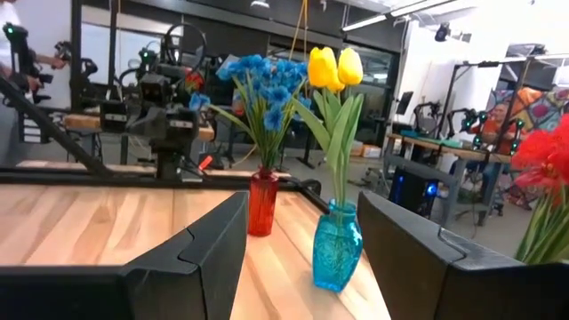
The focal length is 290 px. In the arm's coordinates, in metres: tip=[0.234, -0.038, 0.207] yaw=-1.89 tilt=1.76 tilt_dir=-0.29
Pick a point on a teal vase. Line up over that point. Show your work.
Teal vase: at (337, 246)
Spot straight below the gripper: below the picture
Offset right in the picture ≈ 0.083 m
Offset up in the picture ≈ 0.261 m
Picture right, in the arm's axes = (cos(yaw), sin(yaw)) = (cos(-1.89), sin(-1.89)) = (-0.314, -0.949)
Picture up, in the arm's axes = (-sin(yaw), cos(yaw)) = (0.949, -0.314)
Move = offset right * picture right + offset up * picture up = 0.083 * (-0.314, -0.949) + 0.261 * (0.949, -0.314) = (0.222, -0.161) m
Target = tip + move = (0.234, -0.038) + (0.222, -0.161) = (0.456, -0.199) m
Length of the move = sqrt(0.222^2 + (-0.161)^2) = 0.274 m
Lined up before moving (within 0.02 m)? 0.274 >= 0.02, so no
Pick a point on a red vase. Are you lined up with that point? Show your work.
Red vase: at (261, 200)
Spot straight below the gripper: below the picture
Offset right in the picture ≈ -0.032 m
Offset up in the picture ≈ 0.413 m
Picture right, in the arm's axes = (cos(yaw), sin(yaw)) = (cos(-1.89), sin(-1.89)) = (-0.314, -0.949)
Picture up, in the arm's axes = (-sin(yaw), cos(yaw)) = (0.949, -0.314)
Move = offset right * picture right + offset up * picture up = -0.032 * (-0.314, -0.949) + 0.413 * (0.949, -0.314) = (0.402, -0.099) m
Target = tip + move = (0.234, -0.038) + (0.402, -0.099) = (0.636, -0.137) m
Length of the move = sqrt(0.402^2 + (-0.099)^2) = 0.414 m
Lined up (within 0.02 m)? 0.414 >= 0.02, so no
